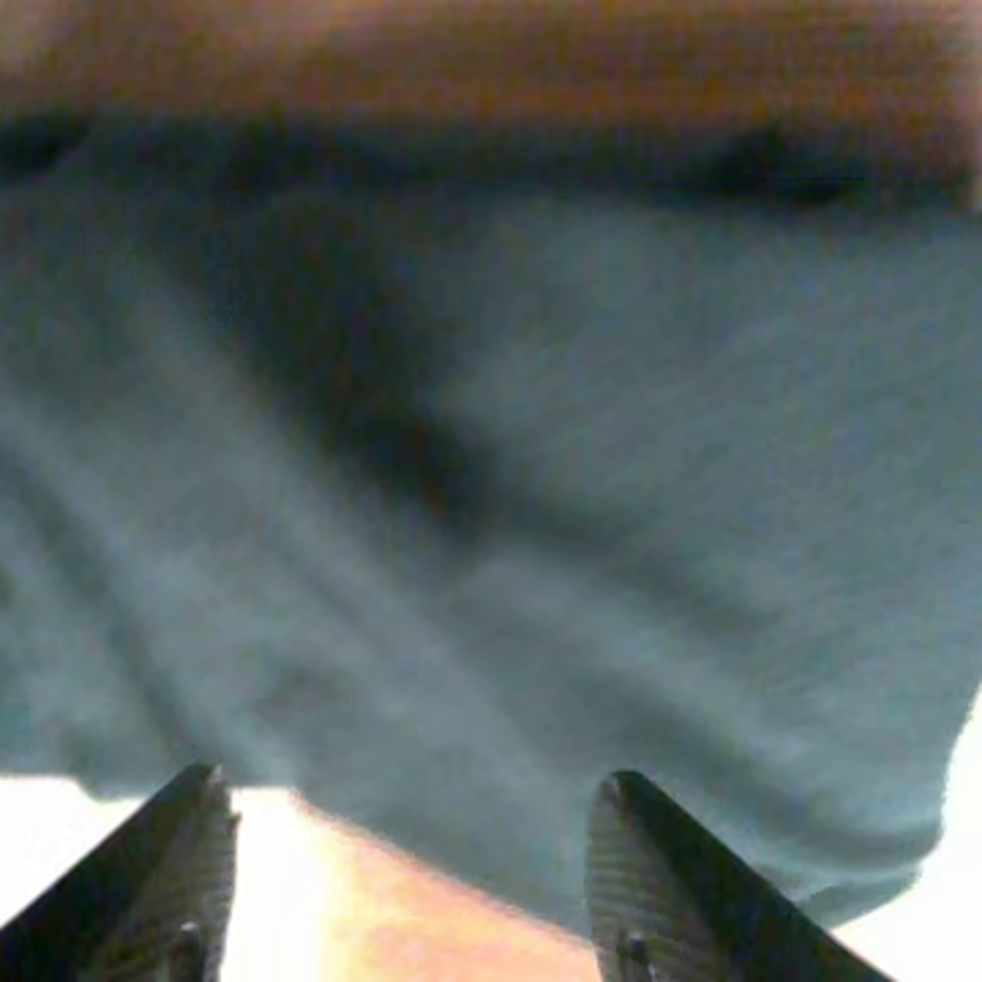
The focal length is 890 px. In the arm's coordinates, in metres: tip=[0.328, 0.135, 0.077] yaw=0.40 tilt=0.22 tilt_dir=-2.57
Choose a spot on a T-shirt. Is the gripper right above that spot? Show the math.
T-shirt: at (402, 467)
Spot straight below the gripper: (506, 482)
Offset right in the picture ≈ -0.020 m
Offset up in the picture ≈ 0.002 m
Picture right, in the arm's axes = (cos(yaw), sin(yaw)) = (cos(0.40), sin(0.40)) = (0.921, 0.389)
Picture up, in the arm's axes = (-sin(yaw), cos(yaw)) = (-0.389, 0.921)
Move = offset right × picture right + offset up × picture up = -0.020 × (0.921, 0.389) + 0.002 × (-0.389, 0.921) = (-0.019, -0.006) m
Target = tip + move = (0.328, 0.135) + (-0.019, -0.006) = (0.309, 0.129) m
Distance to move = √((-0.019)² + (-0.006)²) = 0.01992 m
Lined up (within 0.02 m)? 0.01992 < 0.02, so yes
